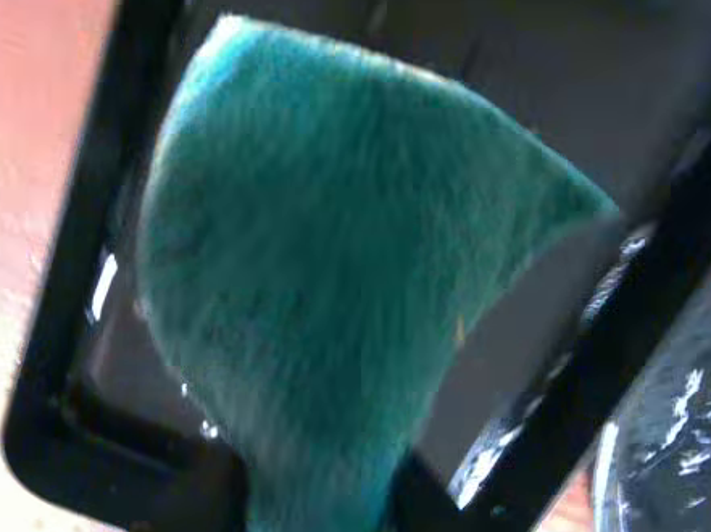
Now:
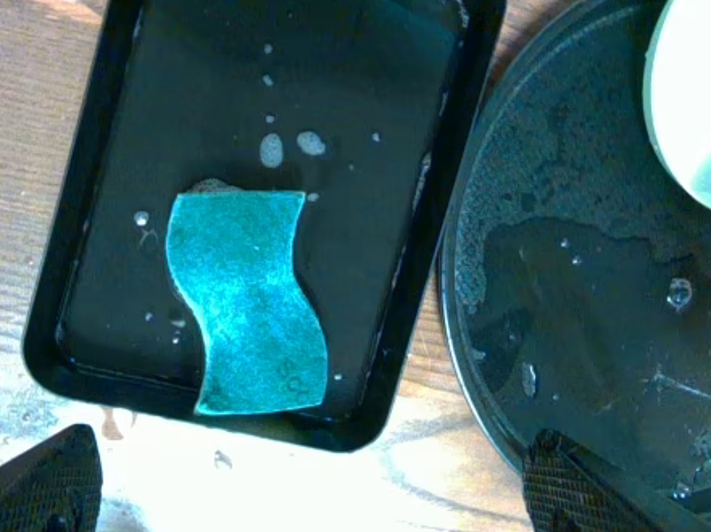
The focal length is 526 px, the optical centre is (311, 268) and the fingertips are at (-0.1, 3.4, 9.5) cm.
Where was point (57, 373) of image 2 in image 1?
[49, 464]
